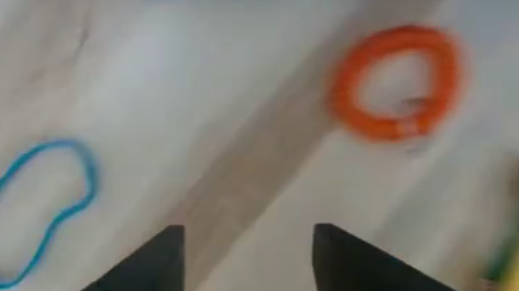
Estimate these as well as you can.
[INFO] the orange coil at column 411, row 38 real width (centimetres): 5.3
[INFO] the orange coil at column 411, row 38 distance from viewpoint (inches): 7.3
